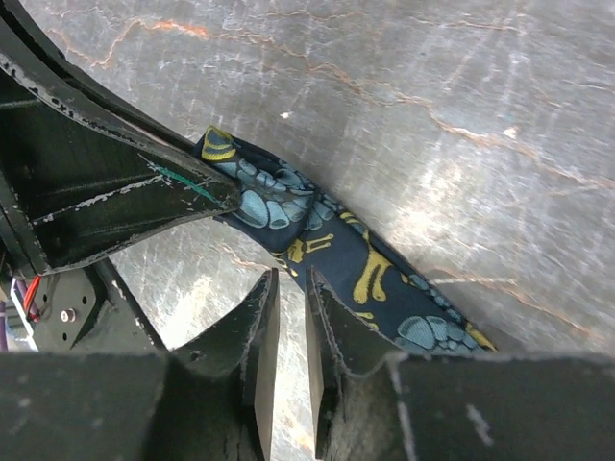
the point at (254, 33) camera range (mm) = 225
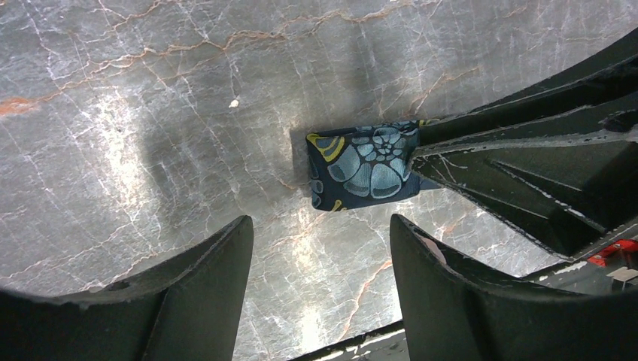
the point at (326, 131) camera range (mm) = 170
